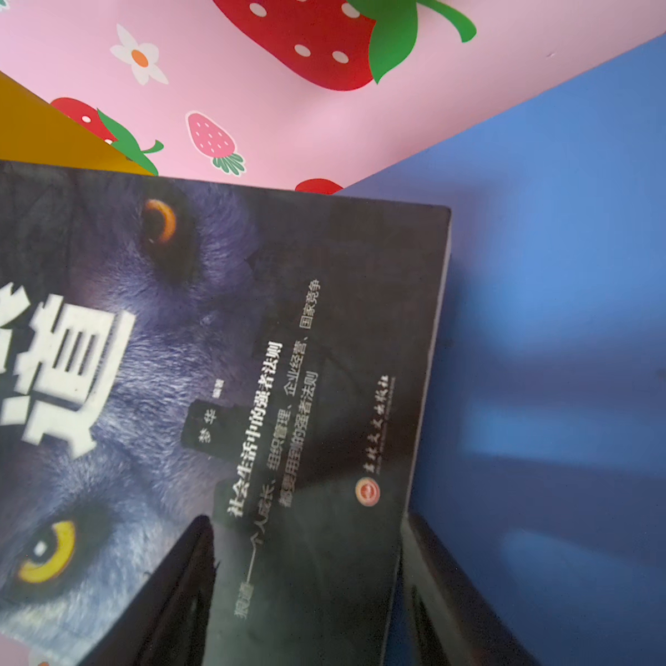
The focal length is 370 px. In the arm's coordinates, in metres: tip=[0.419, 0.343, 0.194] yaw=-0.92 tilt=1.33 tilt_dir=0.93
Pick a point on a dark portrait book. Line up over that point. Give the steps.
Dark portrait book: at (181, 338)
Where the gripper would land: (320, 542)
Gap right in the image ≈ -0.020 m
Gap up in the image ≈ 0.054 m
Image right, in the arm's axes = (cos(yaw), sin(yaw)) = (cos(-0.92), sin(-0.92)) = (0.606, -0.796)
Image up, in the arm's axes = (-sin(yaw), cos(yaw)) = (0.796, 0.606)
Move = gap right × image right + gap up × image up = -0.020 × (0.606, -0.796) + 0.054 × (0.796, 0.606) = (0.031, 0.049) m
New position = tip + move = (0.419, 0.343) + (0.031, 0.049) = (0.450, 0.392) m
Distance to move = √(0.031² + 0.049²) = 0.058 m
Already lined up (within 0.02 m)? 0.058 ≥ 0.02, so no
